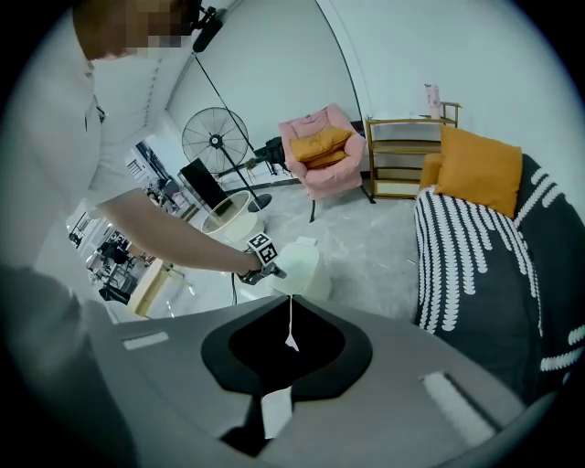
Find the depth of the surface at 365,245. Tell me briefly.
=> Depth: 942 mm.
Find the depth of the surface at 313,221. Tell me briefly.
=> Depth: 1324 mm.
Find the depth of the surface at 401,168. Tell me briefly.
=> Depth: 1080 mm.
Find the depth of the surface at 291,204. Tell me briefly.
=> Depth: 1684 mm.
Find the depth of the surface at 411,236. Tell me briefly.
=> Depth: 823 mm.
